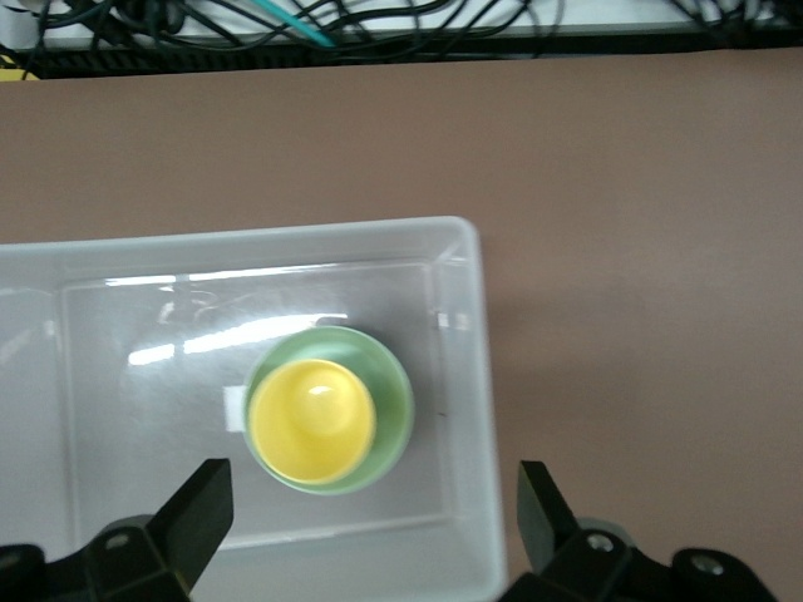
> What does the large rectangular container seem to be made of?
Translucent plastic
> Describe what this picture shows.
A yellow bowl or cup sits inside a pale green one in a clear plastic bin on a brown surface, with black gripper fingers at the bottom and a tangle of cables along the top.
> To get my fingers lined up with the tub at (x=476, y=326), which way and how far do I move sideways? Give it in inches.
2.1 inches to the right
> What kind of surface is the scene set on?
It is set on a plain, smooth brownish-tan surface.
